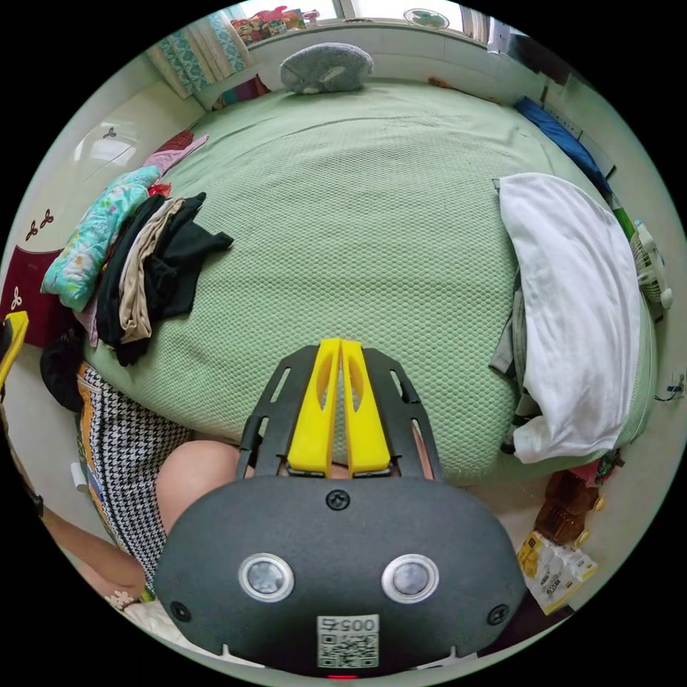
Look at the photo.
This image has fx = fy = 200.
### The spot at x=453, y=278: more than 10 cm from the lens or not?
Yes

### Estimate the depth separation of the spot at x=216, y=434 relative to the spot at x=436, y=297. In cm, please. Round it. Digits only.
6

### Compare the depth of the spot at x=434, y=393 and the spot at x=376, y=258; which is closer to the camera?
spot at x=434, y=393

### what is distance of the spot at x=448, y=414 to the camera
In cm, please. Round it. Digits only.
21

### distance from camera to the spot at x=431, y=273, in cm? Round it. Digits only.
24

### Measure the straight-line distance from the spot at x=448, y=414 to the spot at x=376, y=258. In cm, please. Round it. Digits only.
22

